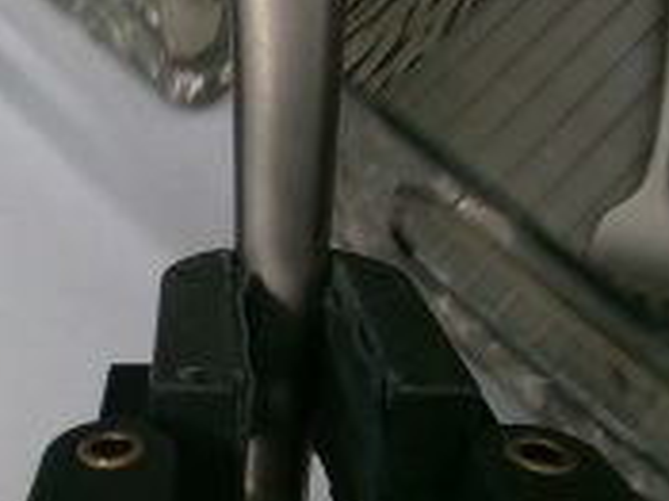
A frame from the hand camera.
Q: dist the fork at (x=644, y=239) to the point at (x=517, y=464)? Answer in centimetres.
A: 16.2 cm
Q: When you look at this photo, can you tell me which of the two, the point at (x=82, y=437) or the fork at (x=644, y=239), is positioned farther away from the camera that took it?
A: the fork at (x=644, y=239)
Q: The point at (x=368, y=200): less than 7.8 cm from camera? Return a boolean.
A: false
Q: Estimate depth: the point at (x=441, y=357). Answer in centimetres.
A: 7.8 cm
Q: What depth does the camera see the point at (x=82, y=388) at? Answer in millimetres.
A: 198 mm
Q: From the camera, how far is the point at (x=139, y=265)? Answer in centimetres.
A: 21.0 cm
